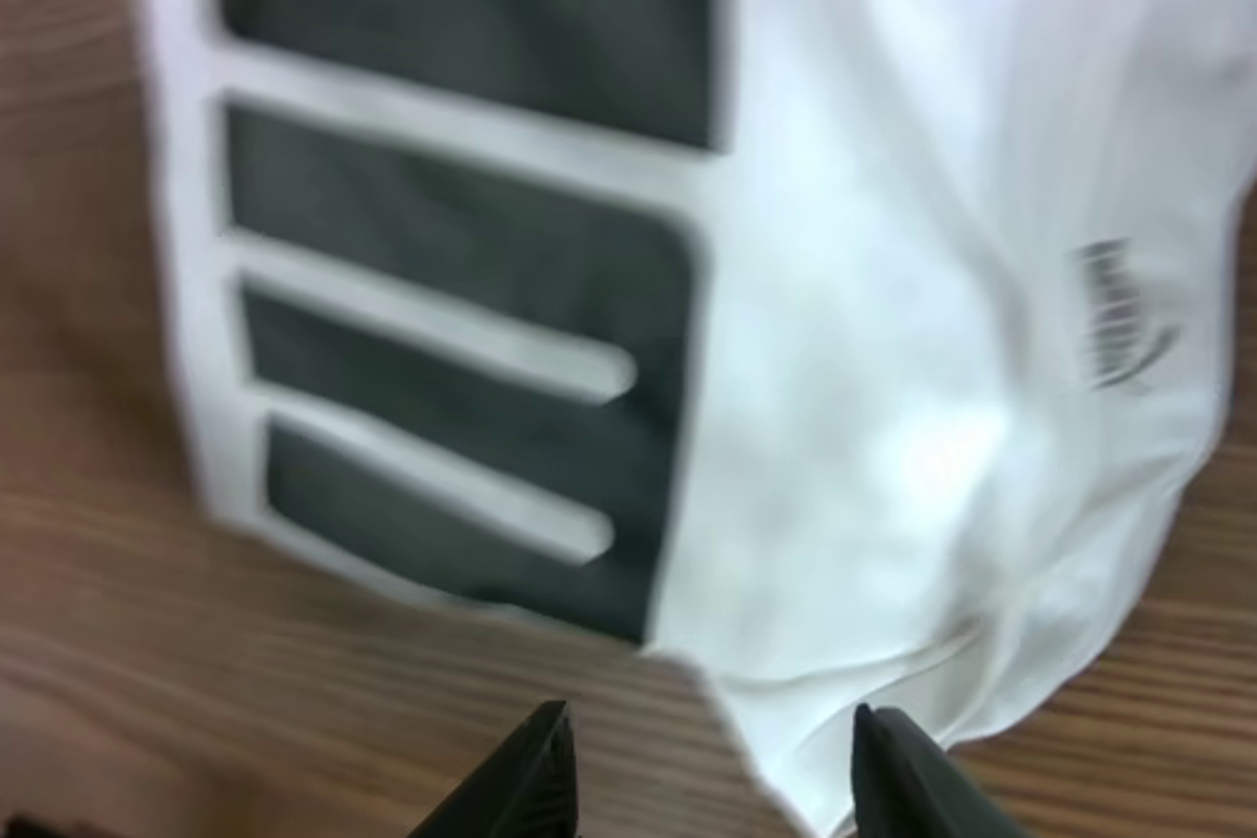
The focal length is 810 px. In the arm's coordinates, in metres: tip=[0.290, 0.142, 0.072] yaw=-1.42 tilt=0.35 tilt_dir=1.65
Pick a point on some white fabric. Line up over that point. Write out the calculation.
White fabric: at (931, 482)
Going straight down, the gripper lands at: (871, 471)
Error right in the image ≈ 0.012 m
Error up in the image ≈ 0.000 m
Image right, in the arm's axes = (cos(yaw), sin(yaw)) = (cos(-1.42), sin(-1.42)) = (0.150, -0.989)
Image up, in the arm's axes = (-sin(yaw), cos(yaw)) = (0.989, 0.150)
Move = error right × image right + error up × image up = 0.012 × (0.150, -0.989) + 0.000 × (0.989, 0.150) = (0.002, -0.012) m
Goal = tip + move = (0.290, 0.142) + (0.002, -0.012) = (0.292, 0.130) m
Length of the move = √(0.002² + (-0.012)²) = 0.012 m
Already lined up (within 0.02 m)? 0.012 < 0.02, so yes
